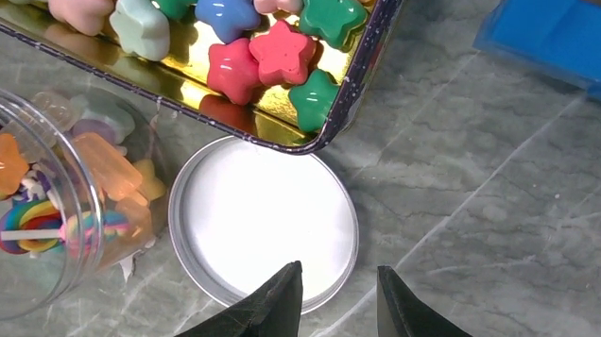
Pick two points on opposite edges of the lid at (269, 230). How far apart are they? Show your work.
Physical size ≈ 8.7 cm
Edges: (169, 208), (356, 250)
Size in the image = √((356 − 169)² + (250 − 208)²) = 192 px
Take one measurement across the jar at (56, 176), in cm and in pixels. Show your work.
Physical size ≈ 8.0 cm
Edges: (56, 91), (56, 298)
Size in the image = 298 − 91 = 207 px
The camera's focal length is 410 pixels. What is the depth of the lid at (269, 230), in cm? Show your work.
Depth = focal length × physical size / size in the image = 410 × 8.7 / 192 = 18.6 cm
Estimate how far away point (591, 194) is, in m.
0.165
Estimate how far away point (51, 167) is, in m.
0.143
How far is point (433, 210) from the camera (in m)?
0.176
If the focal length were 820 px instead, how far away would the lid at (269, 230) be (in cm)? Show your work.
Depth = focal length × physical size / size in the image = 820 × 8.7 / 192 = 37.2 cm
